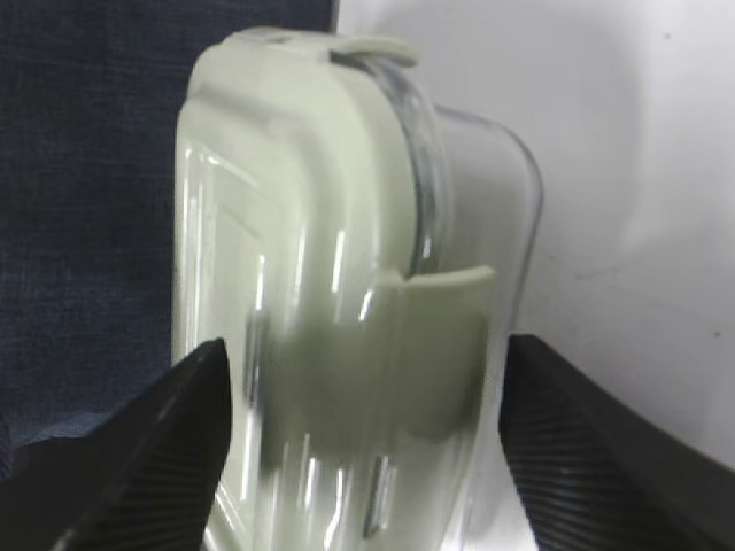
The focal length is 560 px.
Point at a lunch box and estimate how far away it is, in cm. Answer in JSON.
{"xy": [300, 230], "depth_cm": 10.1}
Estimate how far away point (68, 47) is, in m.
0.163
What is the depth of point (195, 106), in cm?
13.7
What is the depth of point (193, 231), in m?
0.149
